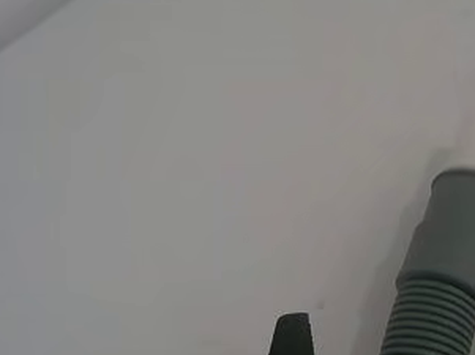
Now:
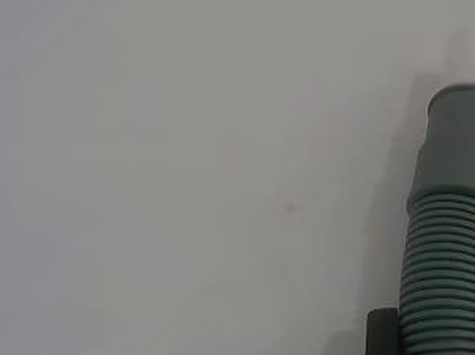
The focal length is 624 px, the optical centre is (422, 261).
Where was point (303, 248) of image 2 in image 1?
[336, 344]
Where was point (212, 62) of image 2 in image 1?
[232, 165]
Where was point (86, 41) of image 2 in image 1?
[112, 157]
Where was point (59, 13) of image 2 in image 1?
[85, 131]
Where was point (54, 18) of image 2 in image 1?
[81, 136]
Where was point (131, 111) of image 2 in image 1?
[160, 222]
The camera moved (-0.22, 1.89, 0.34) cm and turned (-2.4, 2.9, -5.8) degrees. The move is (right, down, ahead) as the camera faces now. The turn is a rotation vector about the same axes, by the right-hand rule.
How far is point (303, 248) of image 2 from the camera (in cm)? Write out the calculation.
Match in image 1: (336, 344)
Lens distortion: small
With the camera's turn undone = (336, 344) rotated by (2.4, -2.9, 5.8) degrees = (297, 307)
Parallax in y = 307 - 248 = 59 px
Pixels from centre = 307 - 261 = 46 px
Depth = (focal length · move down - pixels from centre · move ahead) / parallax = (624 · 1.89 - 46 · 0.34) / 59 = (1179.36 - 15.64) / 59 = 1163.72 / 59 = 19.7 cm
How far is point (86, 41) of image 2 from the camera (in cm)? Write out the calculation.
Match in image 1: (112, 157)
Lens distortion: too large to triangulate
Depth by eye ≈ 23.0 cm
